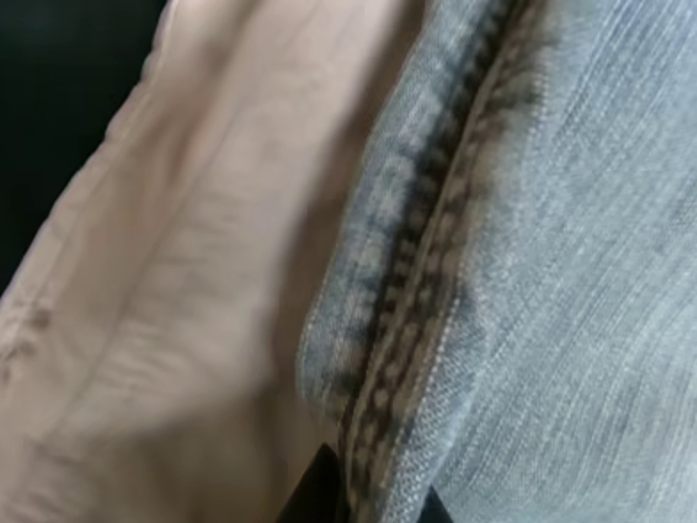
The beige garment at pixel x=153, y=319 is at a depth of 4.4 in.
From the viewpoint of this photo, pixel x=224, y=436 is 4.5 in away.
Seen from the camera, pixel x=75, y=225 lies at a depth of 4.4 in.
